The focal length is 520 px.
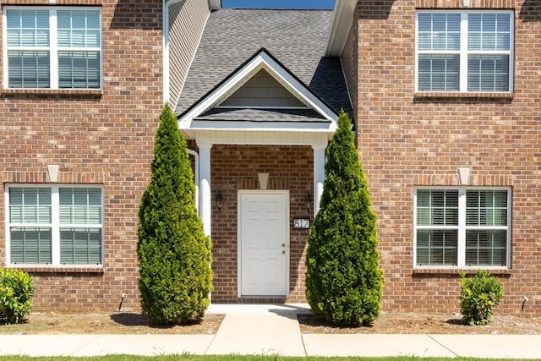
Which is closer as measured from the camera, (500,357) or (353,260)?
(500,357)

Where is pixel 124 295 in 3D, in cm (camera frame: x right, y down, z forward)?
(-279, 220, 986)

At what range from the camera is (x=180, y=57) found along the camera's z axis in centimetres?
1129

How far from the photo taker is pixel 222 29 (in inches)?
575

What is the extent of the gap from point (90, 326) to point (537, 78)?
9.34 metres

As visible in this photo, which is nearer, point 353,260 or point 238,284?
point 353,260

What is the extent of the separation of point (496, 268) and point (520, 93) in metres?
3.39

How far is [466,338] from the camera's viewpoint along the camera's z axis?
8023 mm

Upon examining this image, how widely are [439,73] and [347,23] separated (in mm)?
2433

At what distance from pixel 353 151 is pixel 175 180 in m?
3.06

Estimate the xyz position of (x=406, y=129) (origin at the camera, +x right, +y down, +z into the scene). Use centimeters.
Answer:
(261, -98, 994)

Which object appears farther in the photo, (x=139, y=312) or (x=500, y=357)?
(x=139, y=312)

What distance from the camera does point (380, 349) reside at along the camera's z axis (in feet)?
23.9

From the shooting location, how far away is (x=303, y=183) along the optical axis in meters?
11.1

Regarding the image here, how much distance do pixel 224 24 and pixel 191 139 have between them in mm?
5811

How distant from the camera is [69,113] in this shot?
32.3ft

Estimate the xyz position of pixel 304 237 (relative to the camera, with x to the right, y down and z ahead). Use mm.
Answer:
(739, 1241, 11141)

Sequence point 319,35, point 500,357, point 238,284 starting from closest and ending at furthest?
point 500,357 < point 238,284 < point 319,35

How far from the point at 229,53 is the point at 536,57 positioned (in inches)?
270

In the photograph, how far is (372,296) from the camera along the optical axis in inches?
337

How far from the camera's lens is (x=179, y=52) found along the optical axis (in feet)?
36.8

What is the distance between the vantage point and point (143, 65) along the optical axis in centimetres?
991

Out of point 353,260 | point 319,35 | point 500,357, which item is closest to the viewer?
point 500,357
